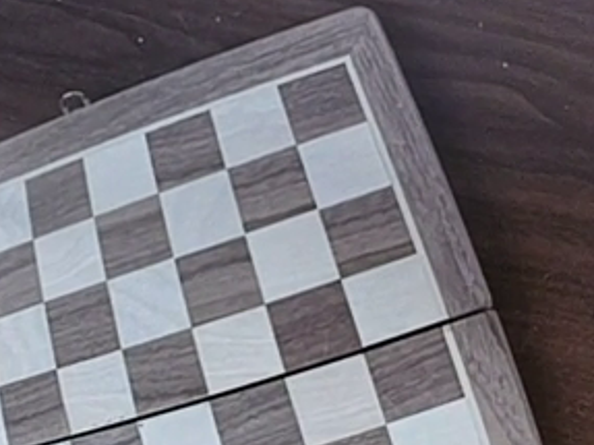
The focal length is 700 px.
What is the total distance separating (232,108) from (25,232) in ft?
0.351

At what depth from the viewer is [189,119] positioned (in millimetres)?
300

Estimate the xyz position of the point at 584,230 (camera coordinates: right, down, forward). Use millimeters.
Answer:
(122, 3, 282)

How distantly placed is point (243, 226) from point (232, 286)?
0.081 feet

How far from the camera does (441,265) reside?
0.861 ft

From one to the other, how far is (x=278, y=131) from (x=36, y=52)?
15.9 centimetres

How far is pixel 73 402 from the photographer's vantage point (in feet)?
0.884

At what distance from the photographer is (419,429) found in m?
0.246

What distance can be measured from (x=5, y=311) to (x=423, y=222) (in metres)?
0.181

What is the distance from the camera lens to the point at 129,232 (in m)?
0.288

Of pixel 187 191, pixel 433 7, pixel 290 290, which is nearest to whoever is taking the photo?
pixel 290 290

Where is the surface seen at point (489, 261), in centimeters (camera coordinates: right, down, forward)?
(8.0, 1.6, 28.5)

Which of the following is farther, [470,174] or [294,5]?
[294,5]

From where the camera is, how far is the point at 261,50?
0.305m

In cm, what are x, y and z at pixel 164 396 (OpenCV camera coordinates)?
(-5.1, 6.7, 26.4)

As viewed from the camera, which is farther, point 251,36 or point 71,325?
point 251,36

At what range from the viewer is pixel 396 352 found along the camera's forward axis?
25.6 centimetres

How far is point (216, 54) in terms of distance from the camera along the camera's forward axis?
0.308 metres

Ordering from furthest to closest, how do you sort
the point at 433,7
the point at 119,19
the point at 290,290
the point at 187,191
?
1. the point at 119,19
2. the point at 433,7
3. the point at 187,191
4. the point at 290,290

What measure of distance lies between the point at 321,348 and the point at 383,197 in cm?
6.4

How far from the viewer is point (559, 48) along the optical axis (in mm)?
309

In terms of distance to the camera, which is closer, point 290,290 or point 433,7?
point 290,290
